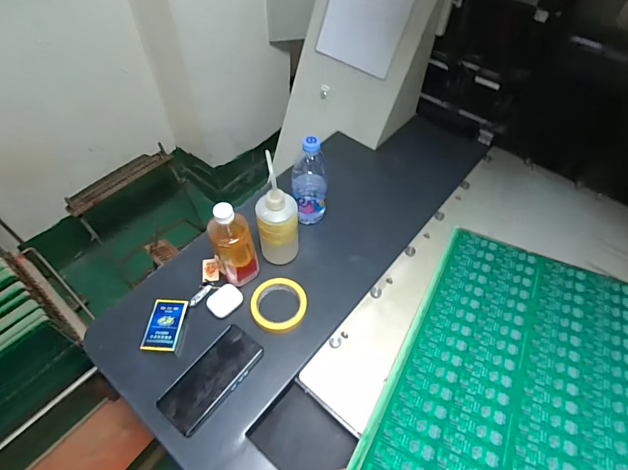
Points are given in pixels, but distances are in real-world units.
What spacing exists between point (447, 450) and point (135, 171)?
1.397 m

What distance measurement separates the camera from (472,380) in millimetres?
561

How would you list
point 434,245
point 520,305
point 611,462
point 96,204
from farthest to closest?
point 96,204, point 434,245, point 520,305, point 611,462

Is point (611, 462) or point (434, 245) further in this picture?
point (434, 245)

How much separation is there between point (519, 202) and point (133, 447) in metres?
1.015

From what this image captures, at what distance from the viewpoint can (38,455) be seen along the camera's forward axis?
31.75 inches

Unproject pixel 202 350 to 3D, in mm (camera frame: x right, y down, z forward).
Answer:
(-184, 190, 620)

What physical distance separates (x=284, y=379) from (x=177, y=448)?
18.1cm

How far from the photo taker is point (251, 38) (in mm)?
1464

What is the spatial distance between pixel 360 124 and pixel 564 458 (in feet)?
2.568

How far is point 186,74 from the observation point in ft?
4.690

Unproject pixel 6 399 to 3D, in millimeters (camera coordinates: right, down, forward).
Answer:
(-582, 311, 713)

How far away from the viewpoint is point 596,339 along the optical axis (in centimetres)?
60.4

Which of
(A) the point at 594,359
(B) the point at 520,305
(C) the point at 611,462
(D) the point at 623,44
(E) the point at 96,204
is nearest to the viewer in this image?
(C) the point at 611,462

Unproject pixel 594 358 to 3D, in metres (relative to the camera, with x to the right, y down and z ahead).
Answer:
(0.431, 0.190, 0.579)

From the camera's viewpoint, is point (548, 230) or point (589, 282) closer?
point (589, 282)

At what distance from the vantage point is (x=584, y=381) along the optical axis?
55.2cm

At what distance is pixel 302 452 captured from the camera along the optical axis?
0.554m

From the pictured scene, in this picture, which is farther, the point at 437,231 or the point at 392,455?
the point at 437,231

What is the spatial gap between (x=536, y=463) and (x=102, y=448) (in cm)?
85.1

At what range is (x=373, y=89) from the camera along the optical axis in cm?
93.4

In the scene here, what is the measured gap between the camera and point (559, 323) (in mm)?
630

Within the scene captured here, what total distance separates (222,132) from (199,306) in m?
1.180
